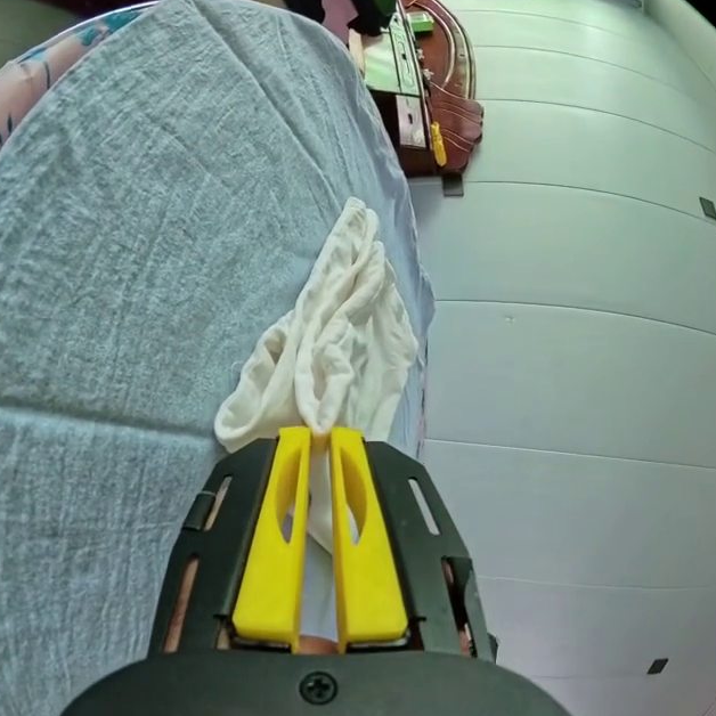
For the point at [383, 625] versus the point at [46, 447], closer to the camera is the point at [383, 625].
As far as I can tell, the point at [220, 357] is 214 mm from the camera.
As far as I can tell, the point at [366, 607] is 56 mm from the camera.
In this image, the depth of the point at [452, 482] is roughly 1496 mm.
Measured from the camera, the point at [41, 487] is 85 mm away.
